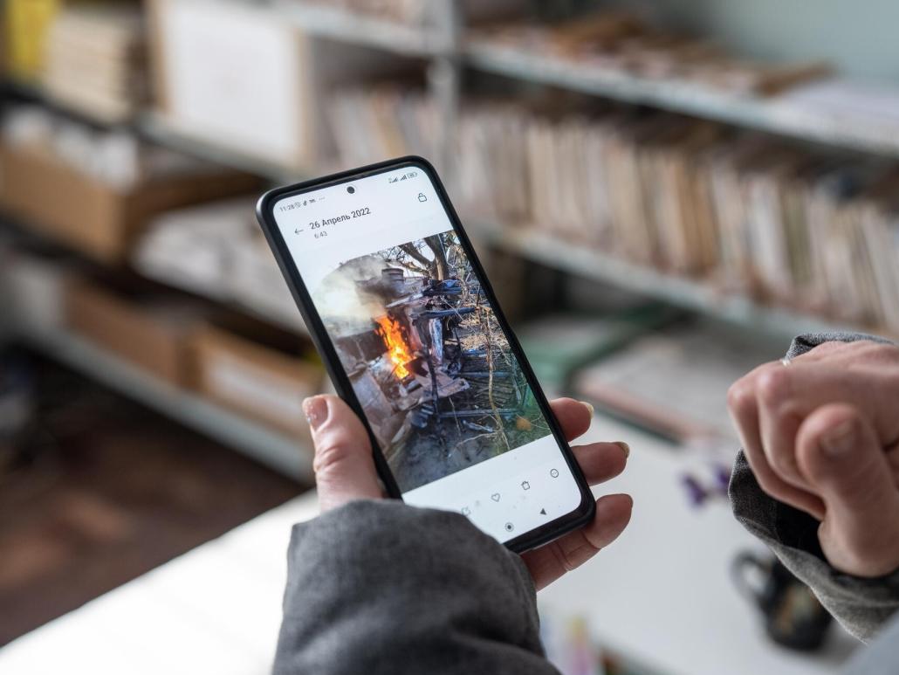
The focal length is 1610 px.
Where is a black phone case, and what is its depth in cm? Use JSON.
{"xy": [340, 372], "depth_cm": 55.6}
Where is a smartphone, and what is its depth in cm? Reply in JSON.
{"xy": [423, 351], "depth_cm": 56.6}
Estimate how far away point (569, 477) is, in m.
0.584
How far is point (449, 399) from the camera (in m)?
0.565
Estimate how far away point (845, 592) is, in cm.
47.6
